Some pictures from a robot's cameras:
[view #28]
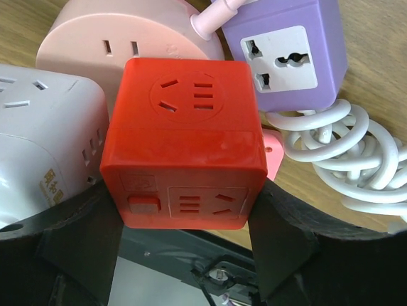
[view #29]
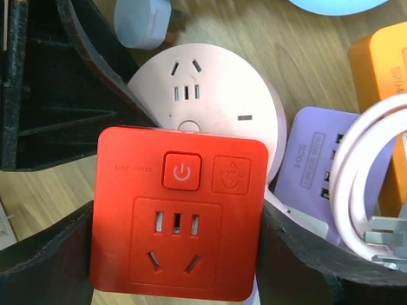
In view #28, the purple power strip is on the right.
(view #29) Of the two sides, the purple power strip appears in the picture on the right.
